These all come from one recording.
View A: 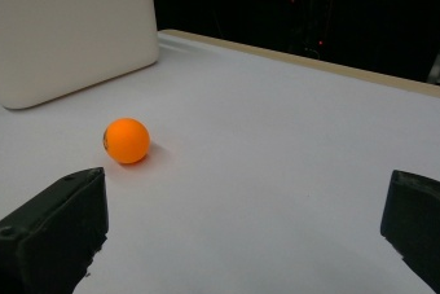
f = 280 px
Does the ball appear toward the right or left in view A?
left

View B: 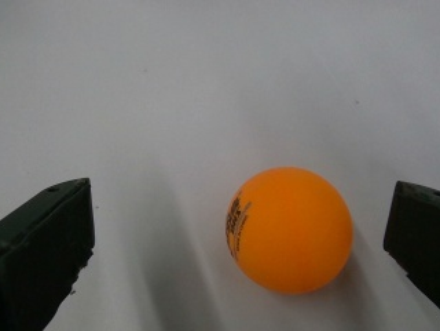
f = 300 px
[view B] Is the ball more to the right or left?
right

